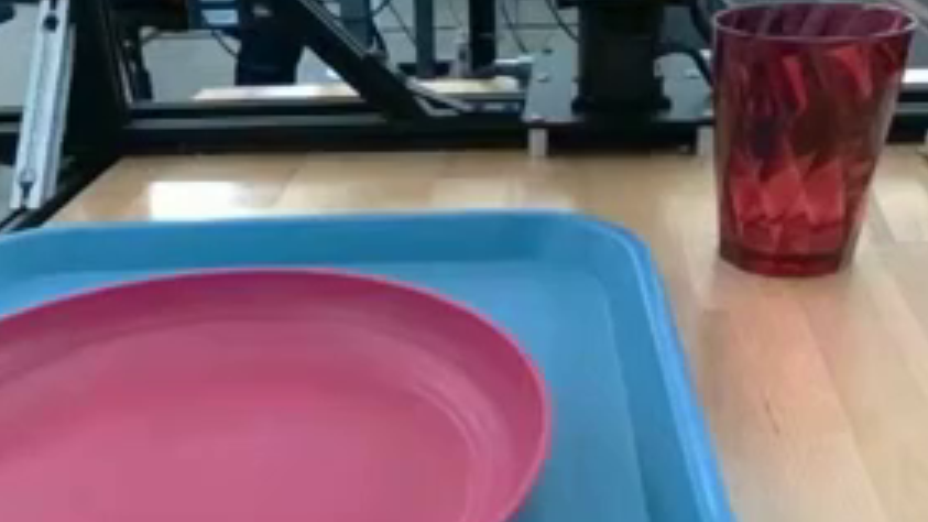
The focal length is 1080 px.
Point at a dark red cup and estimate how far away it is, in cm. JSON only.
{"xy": [807, 130], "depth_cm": 47.9}
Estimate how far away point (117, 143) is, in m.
0.755
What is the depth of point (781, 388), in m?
0.428
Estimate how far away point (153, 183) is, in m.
0.698
